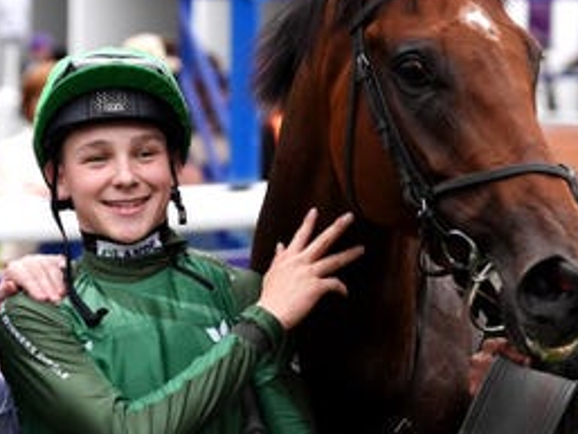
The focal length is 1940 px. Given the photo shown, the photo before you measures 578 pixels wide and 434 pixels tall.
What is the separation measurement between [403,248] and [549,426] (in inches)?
25.8

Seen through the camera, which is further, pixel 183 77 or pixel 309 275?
pixel 183 77

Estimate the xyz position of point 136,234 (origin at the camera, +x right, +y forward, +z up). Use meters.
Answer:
(-0.23, 2.85, -0.03)

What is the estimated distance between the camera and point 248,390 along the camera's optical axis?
2.95m

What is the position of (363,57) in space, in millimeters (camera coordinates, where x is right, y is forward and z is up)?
(119, 3148, 257)

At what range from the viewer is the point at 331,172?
335cm

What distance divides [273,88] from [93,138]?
2.65 feet

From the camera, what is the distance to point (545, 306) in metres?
2.72

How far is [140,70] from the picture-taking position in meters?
2.84

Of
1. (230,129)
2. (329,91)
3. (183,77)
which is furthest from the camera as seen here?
(183,77)

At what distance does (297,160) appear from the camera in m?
3.42

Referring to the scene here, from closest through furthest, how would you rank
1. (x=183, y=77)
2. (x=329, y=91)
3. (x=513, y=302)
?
(x=513, y=302)
(x=329, y=91)
(x=183, y=77)

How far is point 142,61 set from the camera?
2.87 metres

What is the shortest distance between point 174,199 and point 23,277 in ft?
0.92

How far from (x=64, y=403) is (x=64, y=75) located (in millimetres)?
486

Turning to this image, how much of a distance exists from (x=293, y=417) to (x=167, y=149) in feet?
1.49

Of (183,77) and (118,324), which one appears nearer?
(118,324)

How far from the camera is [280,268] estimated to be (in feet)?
9.84

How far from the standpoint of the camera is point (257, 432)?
294 cm

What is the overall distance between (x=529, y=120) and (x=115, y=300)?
67cm

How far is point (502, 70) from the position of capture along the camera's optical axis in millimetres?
2958

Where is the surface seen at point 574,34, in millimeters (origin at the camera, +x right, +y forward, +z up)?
(4161, 28686, 2651)
